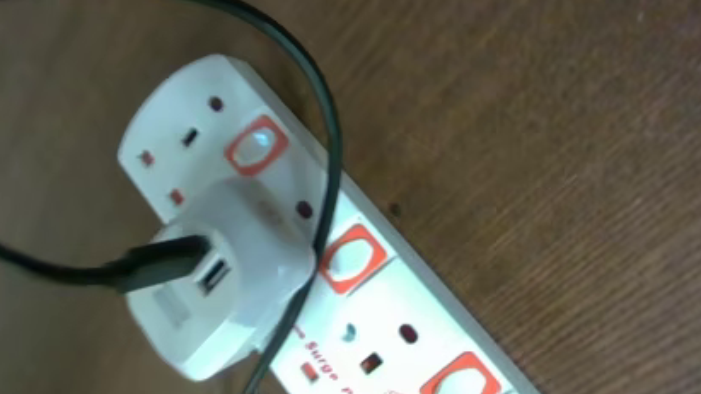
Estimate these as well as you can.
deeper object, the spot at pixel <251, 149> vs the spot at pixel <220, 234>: spot at pixel <251, 149>
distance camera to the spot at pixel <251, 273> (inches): 6.5
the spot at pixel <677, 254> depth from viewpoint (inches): 7.0
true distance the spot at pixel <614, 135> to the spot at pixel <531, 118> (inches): 1.0
